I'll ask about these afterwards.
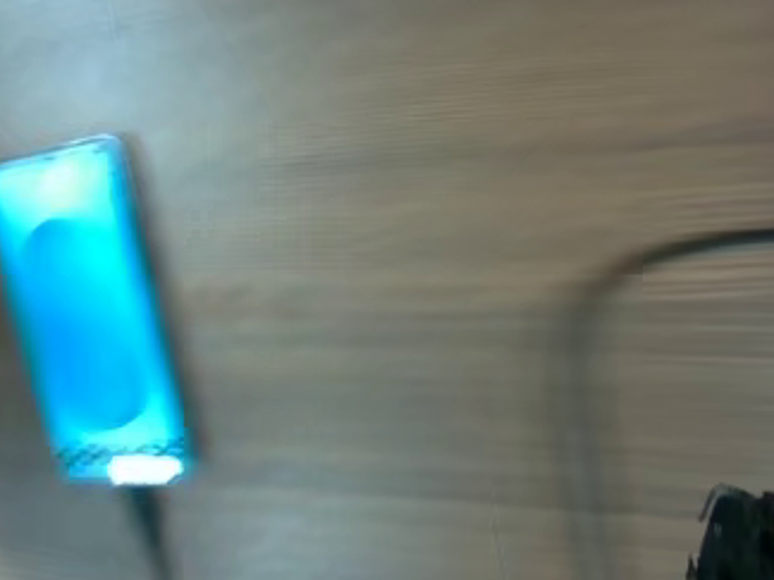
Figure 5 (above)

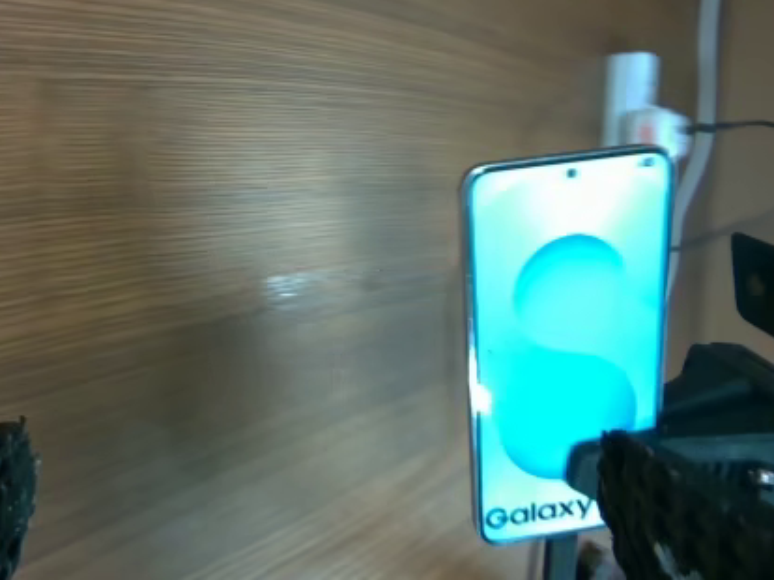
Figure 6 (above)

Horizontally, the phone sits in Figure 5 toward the left.
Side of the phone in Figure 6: right.
